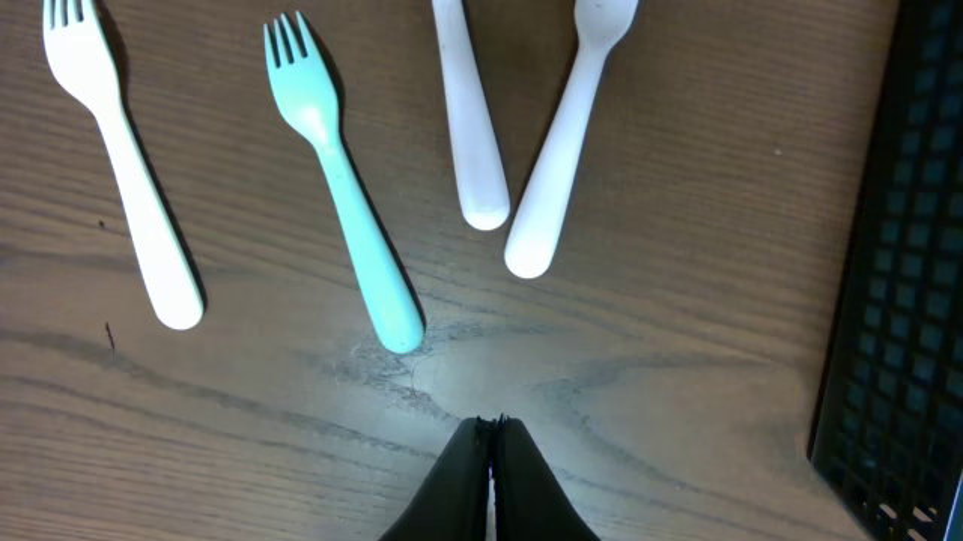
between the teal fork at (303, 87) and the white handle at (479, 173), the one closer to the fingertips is the white handle.
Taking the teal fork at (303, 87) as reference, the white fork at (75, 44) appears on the left side in the photo.
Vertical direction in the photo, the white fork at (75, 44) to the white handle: down.
